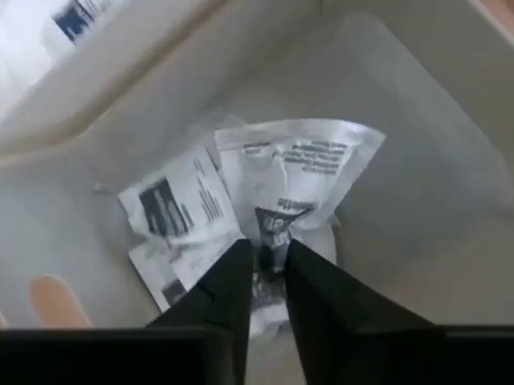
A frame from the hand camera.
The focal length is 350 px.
Operator: Tool tip moves 2 cm along its heading. Still short of the crumpled white sachet near (290,170) afterwards?
Robot: no
Operator: sideways offset the crumpled white sachet near (290,170) vs gripper
Robot: right 0.6 cm
Operator: Up or down in my own frame, to aim at the crumpled white sachet near (290,170)?
Robot: up
